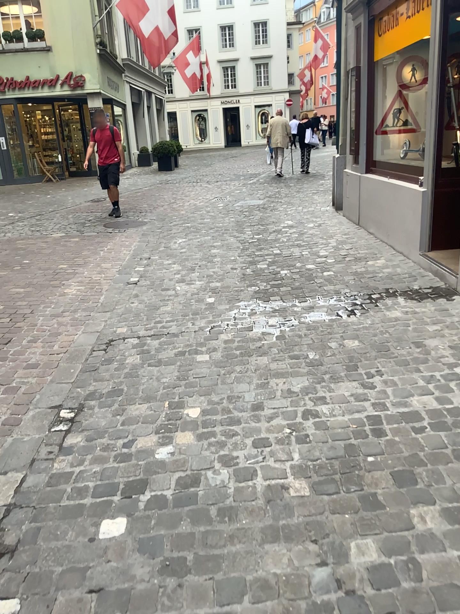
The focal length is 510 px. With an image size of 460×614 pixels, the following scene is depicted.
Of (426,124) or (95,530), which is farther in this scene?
(426,124)

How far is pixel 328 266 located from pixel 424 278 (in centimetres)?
90

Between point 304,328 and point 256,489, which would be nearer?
point 256,489

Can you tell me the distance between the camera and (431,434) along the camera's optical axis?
221 cm

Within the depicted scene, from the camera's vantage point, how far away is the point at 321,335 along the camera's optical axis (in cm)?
330

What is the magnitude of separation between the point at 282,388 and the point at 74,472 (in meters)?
1.12

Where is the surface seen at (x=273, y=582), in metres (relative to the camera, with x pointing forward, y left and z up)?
(1.57, -0.14, -0.87)

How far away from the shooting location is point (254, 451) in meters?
2.22

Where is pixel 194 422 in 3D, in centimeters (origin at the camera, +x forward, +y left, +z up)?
(249, 17, -60)

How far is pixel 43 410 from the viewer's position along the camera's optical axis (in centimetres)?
274

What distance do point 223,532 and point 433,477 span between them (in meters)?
0.84

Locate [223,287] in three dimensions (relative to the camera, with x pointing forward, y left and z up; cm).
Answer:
(447, 5, 11)

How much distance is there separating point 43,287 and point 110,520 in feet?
10.7

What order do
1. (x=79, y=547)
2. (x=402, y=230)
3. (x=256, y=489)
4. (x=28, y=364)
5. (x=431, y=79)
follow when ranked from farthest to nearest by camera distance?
(x=402, y=230) → (x=431, y=79) → (x=28, y=364) → (x=256, y=489) → (x=79, y=547)

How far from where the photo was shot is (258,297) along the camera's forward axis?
4.15 metres

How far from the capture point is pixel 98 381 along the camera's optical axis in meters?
3.01

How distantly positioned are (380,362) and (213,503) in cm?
138

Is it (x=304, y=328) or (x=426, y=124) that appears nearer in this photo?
(x=304, y=328)

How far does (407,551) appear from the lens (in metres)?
1.63

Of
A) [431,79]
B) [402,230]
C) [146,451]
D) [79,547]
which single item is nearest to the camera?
[79,547]

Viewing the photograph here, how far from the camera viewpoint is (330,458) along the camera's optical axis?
212 cm

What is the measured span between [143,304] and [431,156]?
106 inches

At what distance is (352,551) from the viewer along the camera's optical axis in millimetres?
1651
